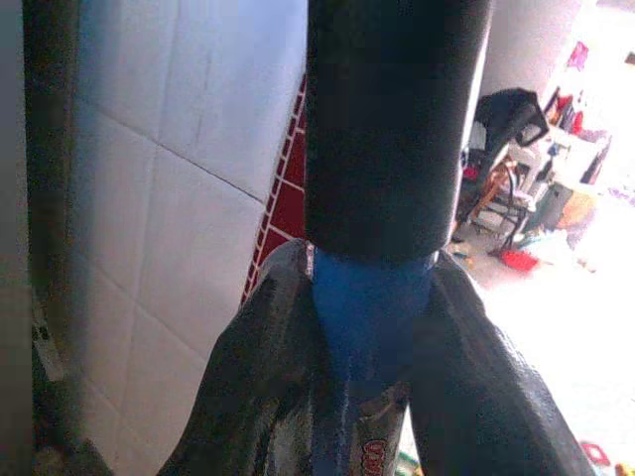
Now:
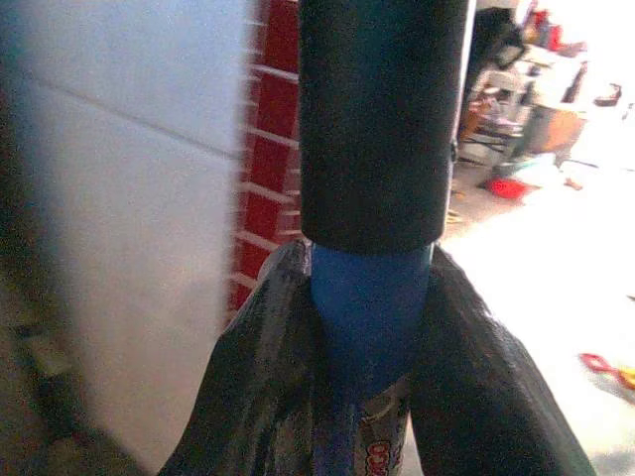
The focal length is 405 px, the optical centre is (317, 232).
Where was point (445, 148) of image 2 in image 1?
on the gripper
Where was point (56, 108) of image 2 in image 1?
[112, 138]
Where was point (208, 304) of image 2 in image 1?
[216, 328]
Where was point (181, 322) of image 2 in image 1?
[187, 342]
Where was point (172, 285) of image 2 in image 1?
[185, 306]
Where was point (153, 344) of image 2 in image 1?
[157, 361]
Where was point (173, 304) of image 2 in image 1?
[183, 324]
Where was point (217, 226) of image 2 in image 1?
[236, 257]
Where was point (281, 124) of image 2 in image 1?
[305, 177]
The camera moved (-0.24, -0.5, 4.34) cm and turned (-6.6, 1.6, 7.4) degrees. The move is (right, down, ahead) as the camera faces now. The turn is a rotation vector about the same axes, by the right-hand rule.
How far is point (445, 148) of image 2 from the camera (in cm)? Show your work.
Same point in image 1: it moves with the camera, so can't triangulate
Depth ≈ 6.1 cm
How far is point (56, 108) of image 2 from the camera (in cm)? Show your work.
Same point in image 1: (112, 138)
Lens distortion: small
With the camera's turn undone = (112, 138) rotated by (6.6, -1.6, -7.4) degrees = (77, 115)
Disparity in x = 77 - 56 = 21 px
Pixels from centre = 77 - 317 = -240 px
Depth = (focal length × move right - pixels from centre × move ahead) / disparity = (405 × (-0.24) - (-240) × 4.34) / 21 = (-97.2 - (-1041.6)) / 21 = 944.4 / 21 = 45.0 cm
